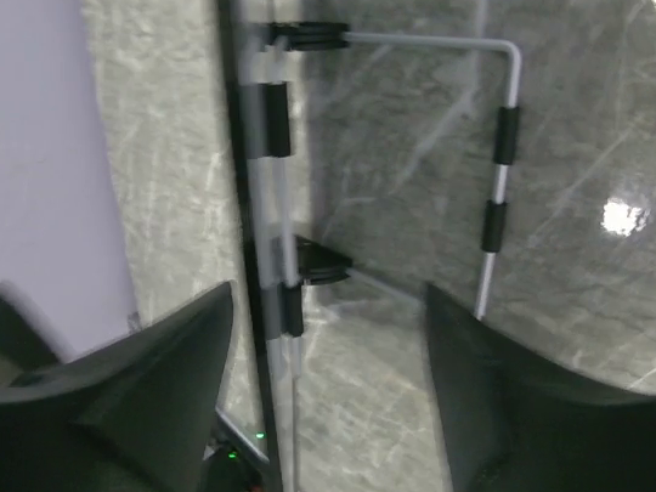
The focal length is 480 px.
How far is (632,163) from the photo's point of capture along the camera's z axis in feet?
0.613

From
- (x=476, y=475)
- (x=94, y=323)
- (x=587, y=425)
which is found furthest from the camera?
(x=94, y=323)

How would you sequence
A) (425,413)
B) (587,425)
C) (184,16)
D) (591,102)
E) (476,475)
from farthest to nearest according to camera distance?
1. (184,16)
2. (425,413)
3. (591,102)
4. (476,475)
5. (587,425)

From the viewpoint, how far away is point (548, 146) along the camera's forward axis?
0.685 ft

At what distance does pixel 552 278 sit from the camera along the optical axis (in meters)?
0.229

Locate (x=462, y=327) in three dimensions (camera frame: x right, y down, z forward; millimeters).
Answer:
(30, 18, 105)

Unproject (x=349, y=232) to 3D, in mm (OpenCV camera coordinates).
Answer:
(15, -9, 324)

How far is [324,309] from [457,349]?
0.275m

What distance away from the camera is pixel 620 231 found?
0.199 metres

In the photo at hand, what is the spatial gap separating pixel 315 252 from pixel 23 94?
40.9 cm

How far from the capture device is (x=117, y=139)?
555 millimetres

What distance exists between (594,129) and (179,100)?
1.140 feet

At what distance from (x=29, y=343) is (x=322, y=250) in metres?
0.196

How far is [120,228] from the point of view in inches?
26.66

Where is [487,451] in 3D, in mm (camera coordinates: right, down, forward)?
(28, 35, 82)

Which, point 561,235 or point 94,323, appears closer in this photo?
point 561,235

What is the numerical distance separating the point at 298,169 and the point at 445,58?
140 millimetres

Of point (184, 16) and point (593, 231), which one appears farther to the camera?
point (184, 16)

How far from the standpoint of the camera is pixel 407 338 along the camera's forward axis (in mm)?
319

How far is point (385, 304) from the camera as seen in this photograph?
322 millimetres

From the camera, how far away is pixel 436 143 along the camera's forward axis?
0.250 metres

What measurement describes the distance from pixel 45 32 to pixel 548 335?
57.2 cm

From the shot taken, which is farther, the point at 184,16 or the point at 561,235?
the point at 184,16
